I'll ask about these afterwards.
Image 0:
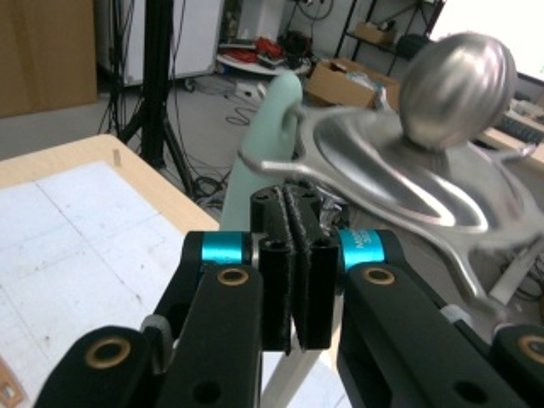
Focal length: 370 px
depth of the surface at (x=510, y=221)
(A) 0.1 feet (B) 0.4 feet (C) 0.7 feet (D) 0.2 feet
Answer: B
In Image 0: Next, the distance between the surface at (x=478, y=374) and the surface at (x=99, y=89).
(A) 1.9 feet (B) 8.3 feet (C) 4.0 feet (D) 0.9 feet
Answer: B
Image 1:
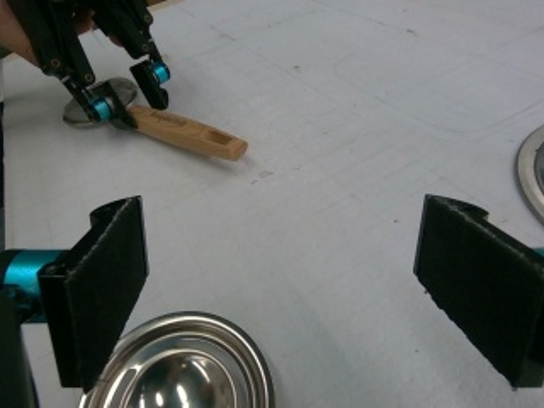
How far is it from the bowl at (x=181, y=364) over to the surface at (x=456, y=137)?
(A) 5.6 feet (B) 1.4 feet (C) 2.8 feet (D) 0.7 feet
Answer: D
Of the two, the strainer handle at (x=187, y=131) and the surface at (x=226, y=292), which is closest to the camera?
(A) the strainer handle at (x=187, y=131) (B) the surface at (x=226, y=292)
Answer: B
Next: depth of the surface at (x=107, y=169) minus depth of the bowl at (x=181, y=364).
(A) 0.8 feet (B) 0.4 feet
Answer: B
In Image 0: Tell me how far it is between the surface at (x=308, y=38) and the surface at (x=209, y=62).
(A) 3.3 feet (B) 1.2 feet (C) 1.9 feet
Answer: A
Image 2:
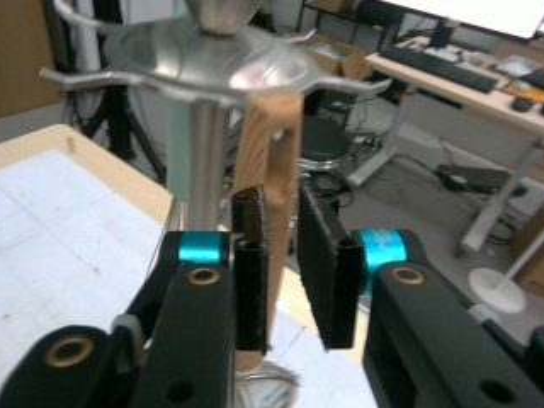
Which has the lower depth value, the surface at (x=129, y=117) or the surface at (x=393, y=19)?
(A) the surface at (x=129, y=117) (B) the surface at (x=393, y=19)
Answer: A
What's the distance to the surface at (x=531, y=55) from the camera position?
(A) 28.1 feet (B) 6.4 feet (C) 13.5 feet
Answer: B
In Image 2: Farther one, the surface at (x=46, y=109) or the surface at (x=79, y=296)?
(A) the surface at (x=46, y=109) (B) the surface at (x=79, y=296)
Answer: A
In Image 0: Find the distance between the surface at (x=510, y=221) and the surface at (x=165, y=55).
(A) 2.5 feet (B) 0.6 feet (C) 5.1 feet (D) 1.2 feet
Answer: C
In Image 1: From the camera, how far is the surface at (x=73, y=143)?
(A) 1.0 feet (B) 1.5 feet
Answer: A
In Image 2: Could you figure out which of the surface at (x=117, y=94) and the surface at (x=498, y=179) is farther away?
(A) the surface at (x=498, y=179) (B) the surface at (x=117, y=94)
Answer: A
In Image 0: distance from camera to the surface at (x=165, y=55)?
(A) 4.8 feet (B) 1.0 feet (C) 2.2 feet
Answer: A
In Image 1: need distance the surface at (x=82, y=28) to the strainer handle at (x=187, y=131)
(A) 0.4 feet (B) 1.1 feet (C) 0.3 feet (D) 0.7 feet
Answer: A
